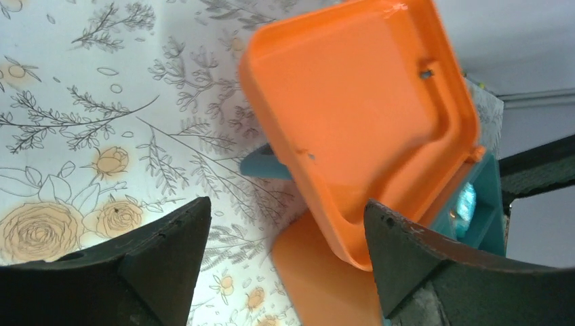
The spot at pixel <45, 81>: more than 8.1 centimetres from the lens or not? yes
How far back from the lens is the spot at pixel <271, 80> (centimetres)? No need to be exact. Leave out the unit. 18
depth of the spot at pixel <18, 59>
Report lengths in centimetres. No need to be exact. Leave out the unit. 16
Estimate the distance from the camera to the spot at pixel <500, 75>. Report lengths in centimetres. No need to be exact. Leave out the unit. 58
